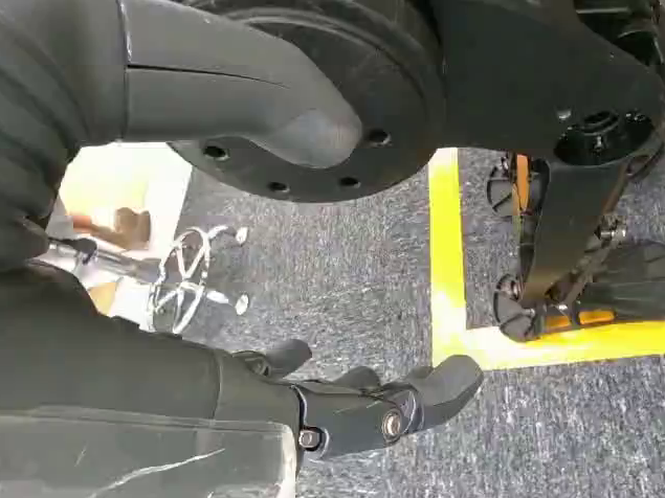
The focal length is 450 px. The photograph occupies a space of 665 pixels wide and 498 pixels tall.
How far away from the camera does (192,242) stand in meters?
1.385

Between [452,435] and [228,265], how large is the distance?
751 millimetres

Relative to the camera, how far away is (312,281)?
97.5cm

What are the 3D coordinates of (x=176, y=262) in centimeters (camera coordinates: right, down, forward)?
(-47.0, 4.0, 140.2)

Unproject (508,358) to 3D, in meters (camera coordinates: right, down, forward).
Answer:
(0.256, 0.159, 0.642)

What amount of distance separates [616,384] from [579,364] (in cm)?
4.8

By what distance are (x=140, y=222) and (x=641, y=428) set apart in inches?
56.92

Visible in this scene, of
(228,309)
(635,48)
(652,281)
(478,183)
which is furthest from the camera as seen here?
(228,309)

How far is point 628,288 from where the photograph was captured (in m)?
0.533

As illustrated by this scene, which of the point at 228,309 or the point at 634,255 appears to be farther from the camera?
the point at 228,309

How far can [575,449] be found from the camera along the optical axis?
1.791 feet

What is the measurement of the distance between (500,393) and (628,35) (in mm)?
527

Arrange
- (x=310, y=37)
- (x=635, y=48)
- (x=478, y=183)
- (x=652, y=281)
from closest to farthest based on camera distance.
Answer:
(x=310, y=37), (x=635, y=48), (x=652, y=281), (x=478, y=183)

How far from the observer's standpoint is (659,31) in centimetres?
22.3

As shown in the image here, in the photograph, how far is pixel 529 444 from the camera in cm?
58.5

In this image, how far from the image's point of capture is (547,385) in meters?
0.593

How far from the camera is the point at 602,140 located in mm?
266

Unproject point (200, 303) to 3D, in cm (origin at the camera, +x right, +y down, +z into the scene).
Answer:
(-35.4, 14.9, 124.4)

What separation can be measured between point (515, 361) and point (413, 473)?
0.772 feet

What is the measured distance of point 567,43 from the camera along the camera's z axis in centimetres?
19.3

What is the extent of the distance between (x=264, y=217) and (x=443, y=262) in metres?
0.552

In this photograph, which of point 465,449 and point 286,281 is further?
point 286,281

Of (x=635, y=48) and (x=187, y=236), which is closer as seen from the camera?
(x=635, y=48)
